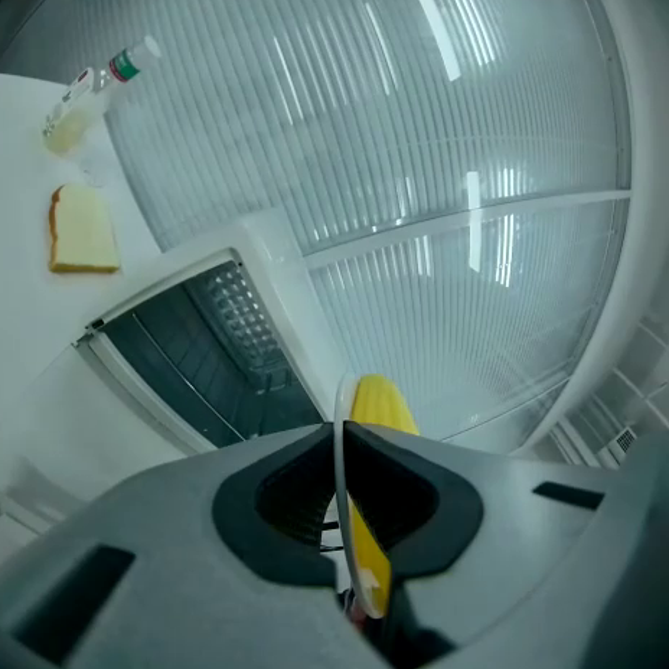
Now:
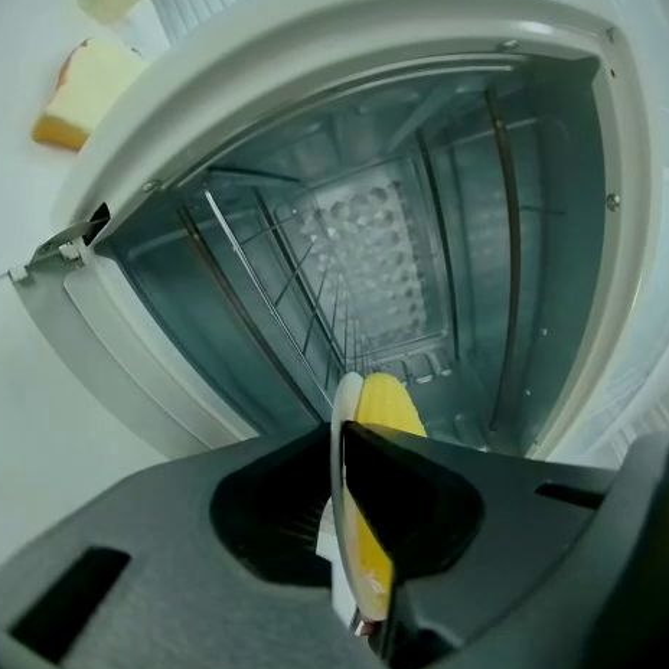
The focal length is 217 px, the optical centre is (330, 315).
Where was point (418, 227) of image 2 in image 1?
hidden
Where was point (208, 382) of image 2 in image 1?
[138, 372]
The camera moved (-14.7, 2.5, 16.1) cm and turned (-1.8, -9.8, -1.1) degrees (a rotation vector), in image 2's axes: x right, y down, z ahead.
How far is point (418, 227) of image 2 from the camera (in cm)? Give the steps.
Same point in image 1: hidden, so can't triangulate
Estimated depth ~ 26.4 cm
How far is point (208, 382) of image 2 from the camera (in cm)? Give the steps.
Same point in image 1: (138, 372)
Lens distortion: too large to triangulate
Estimated depth ~ 11.7 cm
